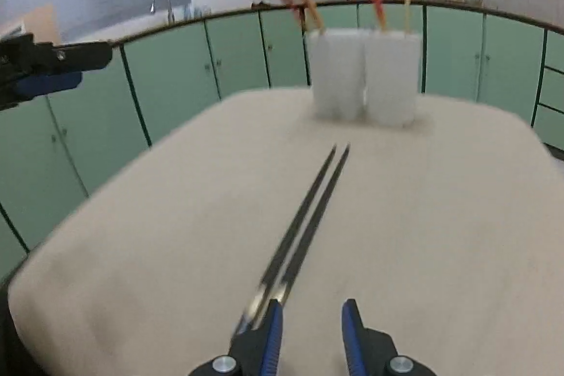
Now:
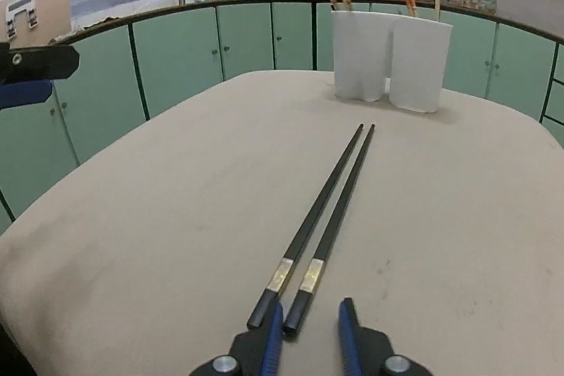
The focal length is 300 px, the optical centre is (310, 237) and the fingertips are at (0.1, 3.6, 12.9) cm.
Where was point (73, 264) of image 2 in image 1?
[90, 292]
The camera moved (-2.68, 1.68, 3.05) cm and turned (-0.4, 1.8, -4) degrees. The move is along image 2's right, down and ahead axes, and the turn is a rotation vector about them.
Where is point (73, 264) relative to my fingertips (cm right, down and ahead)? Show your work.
In image 1: (90, 292)
Lens distortion: too large to triangulate
Depth by eye ≈ 15.3 cm
Right of the camera ≈ -15.8 cm
Down from the camera ≈ 1.8 cm
Offset = (right, down, depth) − fingertips = (-15.8, 1.8, 15.3) − (0.1, 3.6, 12.9) = (-15.9, -1.8, 2.4) cm
Between the fingers? no
